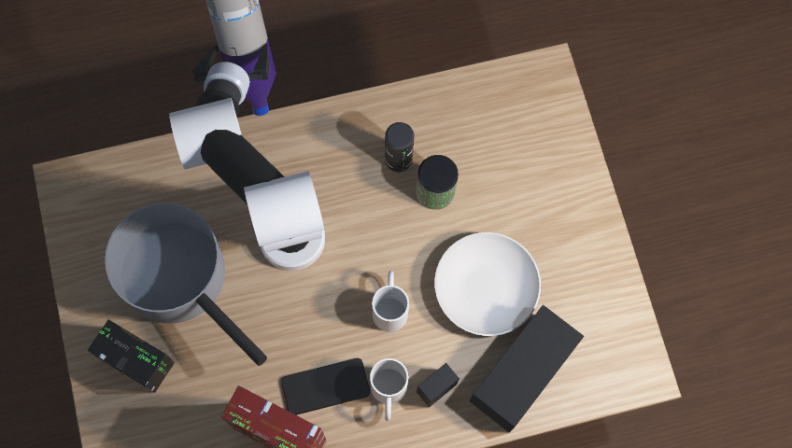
[request] Is the can at (436, 182) more distant from the camera than 3 feet?
[1] No [2] Yes
[reply] 2
[request] how far away is the mug at (390, 306) from the camera in this shot
[1] 3 feet [2] 5 feet [3] 7 feet [4] 11 feet
[reply] 3
[request] How far does the camera sit from the point at (269, 4)?
[1] 10 feet [2] 3 feet [3] 2 feet [4] 5 feet
[reply] 1
